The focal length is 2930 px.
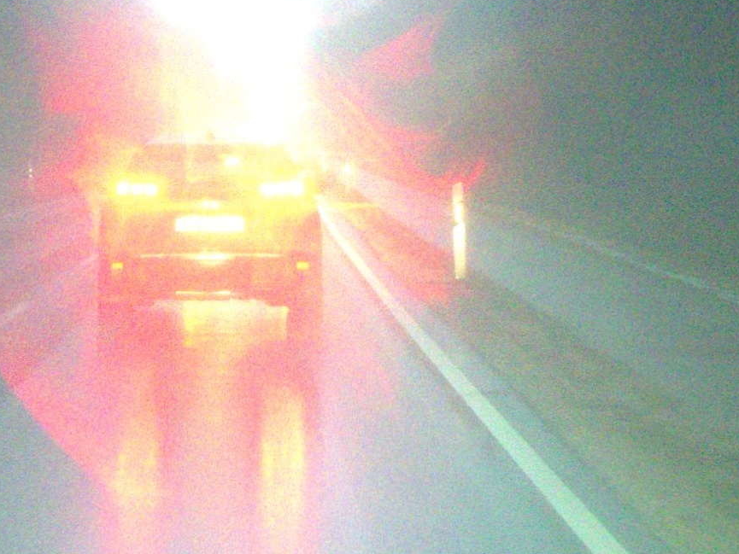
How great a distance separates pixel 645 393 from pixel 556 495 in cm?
630

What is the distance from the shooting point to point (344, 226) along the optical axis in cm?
2170

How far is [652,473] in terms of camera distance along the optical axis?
13605 millimetres

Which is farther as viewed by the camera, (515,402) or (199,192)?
(199,192)

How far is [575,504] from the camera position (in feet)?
40.4

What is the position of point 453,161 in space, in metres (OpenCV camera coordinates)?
(0.92, -1.27, 32.41)

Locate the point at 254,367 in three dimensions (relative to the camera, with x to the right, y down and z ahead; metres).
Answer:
(-0.85, 0.67, 21.74)

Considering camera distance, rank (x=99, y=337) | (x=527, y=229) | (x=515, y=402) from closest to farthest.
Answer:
1. (x=515, y=402)
2. (x=99, y=337)
3. (x=527, y=229)

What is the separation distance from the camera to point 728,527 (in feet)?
39.2

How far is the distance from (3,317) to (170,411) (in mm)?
1407

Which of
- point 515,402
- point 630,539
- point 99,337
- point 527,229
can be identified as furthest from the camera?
point 527,229

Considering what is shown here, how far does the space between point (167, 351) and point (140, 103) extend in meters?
1.83

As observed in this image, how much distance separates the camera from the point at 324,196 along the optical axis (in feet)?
71.2

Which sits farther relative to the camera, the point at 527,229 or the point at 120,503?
the point at 527,229

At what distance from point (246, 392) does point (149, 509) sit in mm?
1119

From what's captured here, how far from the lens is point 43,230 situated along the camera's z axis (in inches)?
853

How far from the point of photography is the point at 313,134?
2151cm

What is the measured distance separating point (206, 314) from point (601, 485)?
9.73 metres

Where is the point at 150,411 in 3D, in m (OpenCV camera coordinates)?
(-1.61, 0.99, 21.59)

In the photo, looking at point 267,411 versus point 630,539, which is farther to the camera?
point 267,411

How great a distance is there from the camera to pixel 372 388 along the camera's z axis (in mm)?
21612

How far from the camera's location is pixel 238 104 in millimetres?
21613

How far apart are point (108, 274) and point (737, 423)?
640cm
